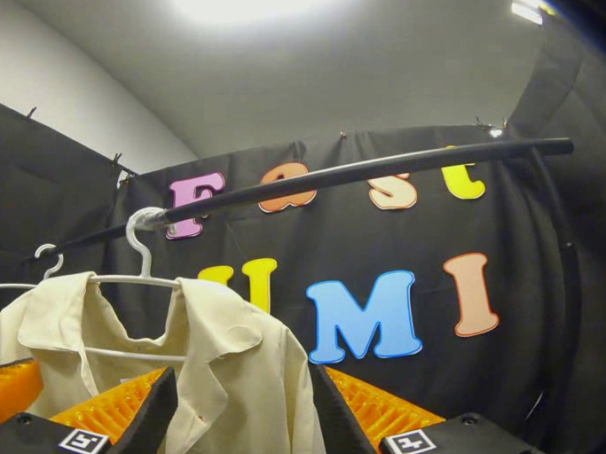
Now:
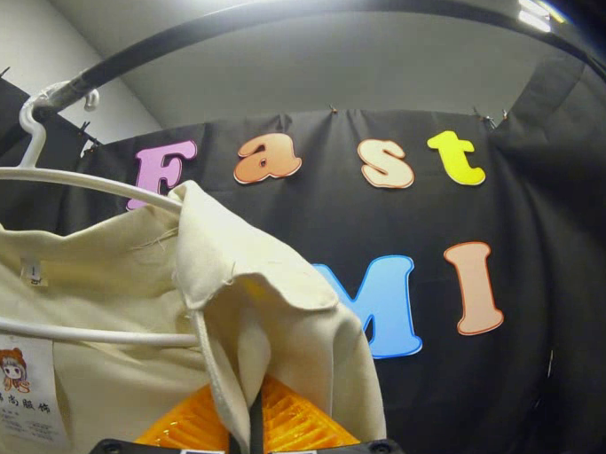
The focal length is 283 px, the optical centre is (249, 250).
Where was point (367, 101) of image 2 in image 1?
[376, 114]
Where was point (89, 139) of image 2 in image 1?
[123, 170]
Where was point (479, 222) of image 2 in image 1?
[478, 233]
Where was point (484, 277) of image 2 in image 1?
[481, 285]
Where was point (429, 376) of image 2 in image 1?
[429, 372]
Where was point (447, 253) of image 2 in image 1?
[446, 265]
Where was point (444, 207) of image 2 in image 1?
[444, 222]
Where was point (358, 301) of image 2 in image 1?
[367, 311]
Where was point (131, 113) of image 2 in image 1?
[154, 134]
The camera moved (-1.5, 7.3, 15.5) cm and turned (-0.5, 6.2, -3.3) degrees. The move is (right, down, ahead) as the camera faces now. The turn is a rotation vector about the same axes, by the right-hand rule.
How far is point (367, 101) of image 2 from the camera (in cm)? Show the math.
In image 1: (376, 114)
Lens distortion: too large to triangulate
Depth ≈ 219.2 cm
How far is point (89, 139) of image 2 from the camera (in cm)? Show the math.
In image 1: (123, 170)
Lens distortion: too large to triangulate
Depth ≈ 116.3 cm
